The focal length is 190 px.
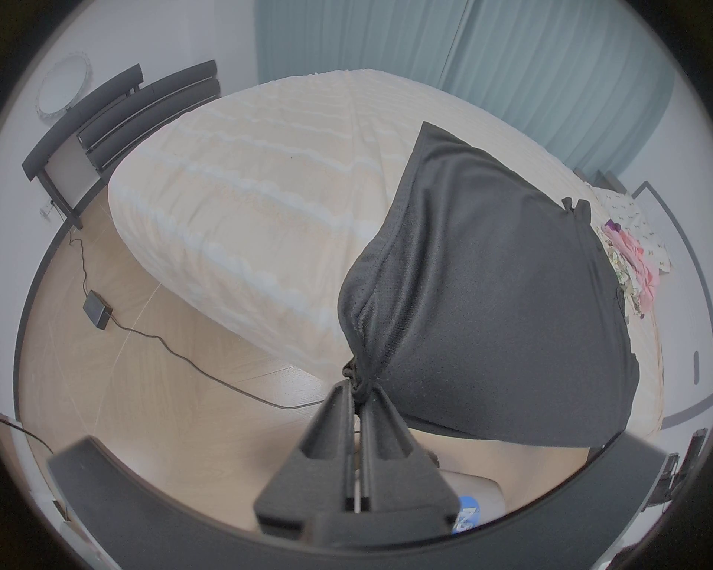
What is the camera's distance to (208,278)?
0.510 ft

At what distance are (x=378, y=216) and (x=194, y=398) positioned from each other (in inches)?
25.74

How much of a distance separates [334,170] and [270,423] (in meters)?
0.57

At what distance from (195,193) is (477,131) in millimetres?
651

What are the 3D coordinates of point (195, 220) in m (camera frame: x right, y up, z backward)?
(-0.153, 0.061, -0.146)

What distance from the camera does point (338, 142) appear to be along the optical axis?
221 millimetres

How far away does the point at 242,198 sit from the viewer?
0.16 metres

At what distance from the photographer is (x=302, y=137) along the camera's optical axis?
0.723ft

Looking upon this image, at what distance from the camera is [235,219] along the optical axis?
14.9cm

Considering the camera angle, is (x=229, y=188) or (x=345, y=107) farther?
(x=345, y=107)

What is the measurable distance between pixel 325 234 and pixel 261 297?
72 millimetres

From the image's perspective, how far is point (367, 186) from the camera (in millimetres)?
179

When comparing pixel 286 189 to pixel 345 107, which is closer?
pixel 286 189

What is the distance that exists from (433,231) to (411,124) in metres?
0.30

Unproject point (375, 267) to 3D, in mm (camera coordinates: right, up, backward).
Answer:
(14, 13, -133)

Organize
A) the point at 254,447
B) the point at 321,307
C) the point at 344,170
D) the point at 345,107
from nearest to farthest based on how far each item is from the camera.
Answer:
the point at 321,307 < the point at 344,170 < the point at 345,107 < the point at 254,447

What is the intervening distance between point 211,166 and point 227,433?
0.60m

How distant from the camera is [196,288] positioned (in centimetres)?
18.0

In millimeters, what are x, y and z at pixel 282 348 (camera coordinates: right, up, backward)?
(-77, -67, -191)

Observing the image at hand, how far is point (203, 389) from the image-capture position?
1.361 ft

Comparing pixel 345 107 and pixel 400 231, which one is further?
pixel 345 107

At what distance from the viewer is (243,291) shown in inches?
5.79

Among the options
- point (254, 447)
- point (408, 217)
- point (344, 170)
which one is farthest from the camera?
point (254, 447)
